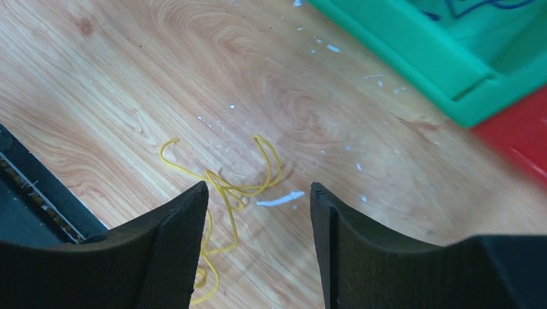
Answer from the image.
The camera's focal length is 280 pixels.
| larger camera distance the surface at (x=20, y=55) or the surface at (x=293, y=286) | The surface at (x=20, y=55) |
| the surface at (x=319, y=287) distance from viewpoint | 185 millimeters |
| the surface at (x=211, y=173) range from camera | 200 millimeters |
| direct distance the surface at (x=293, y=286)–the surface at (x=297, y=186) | 69 millimeters |
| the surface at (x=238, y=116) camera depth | 196 millimeters |
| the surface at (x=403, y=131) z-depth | 173 millimeters |
